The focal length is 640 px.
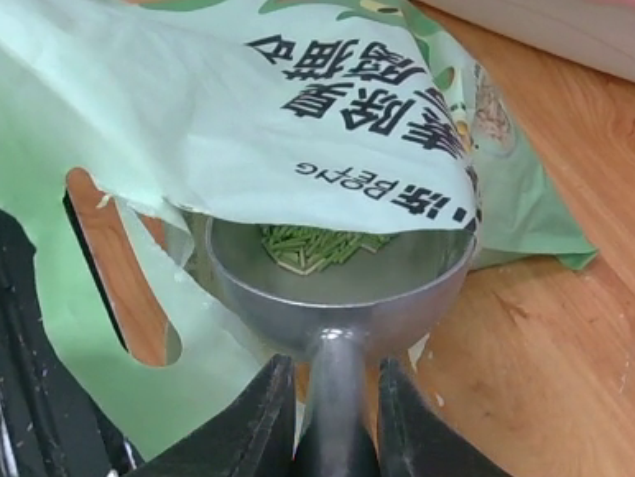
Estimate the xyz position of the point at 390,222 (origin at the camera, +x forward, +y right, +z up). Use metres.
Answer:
(0.188, 0.022, 0.004)

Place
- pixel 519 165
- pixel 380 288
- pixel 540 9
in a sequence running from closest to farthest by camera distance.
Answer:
pixel 380 288 < pixel 519 165 < pixel 540 9

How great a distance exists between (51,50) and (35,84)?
0.013 meters

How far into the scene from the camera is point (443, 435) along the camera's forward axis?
0.309 feet

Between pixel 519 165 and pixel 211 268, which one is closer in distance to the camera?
pixel 211 268

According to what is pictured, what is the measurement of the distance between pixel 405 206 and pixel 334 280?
3.1cm

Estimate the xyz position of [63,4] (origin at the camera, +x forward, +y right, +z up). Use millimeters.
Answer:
(237, -88, 81)

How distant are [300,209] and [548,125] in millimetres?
302

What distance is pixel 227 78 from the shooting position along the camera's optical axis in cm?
25.3

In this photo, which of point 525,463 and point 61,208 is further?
point 525,463

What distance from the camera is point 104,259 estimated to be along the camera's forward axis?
391 mm

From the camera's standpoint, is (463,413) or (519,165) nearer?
(463,413)

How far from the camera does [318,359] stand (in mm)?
153

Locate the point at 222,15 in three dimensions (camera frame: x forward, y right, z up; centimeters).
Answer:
(30.2, -4.2, 10.0)

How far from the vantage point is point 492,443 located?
315mm

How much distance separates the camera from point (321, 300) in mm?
189

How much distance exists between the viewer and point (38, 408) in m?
0.339

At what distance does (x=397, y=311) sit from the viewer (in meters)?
0.169

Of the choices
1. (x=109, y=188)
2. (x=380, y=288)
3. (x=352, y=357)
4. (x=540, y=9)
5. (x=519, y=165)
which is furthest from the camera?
(x=540, y=9)

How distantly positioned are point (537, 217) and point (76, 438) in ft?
0.908

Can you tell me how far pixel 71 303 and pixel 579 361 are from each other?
0.862ft

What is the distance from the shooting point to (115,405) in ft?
0.694

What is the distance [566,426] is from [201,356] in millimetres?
208
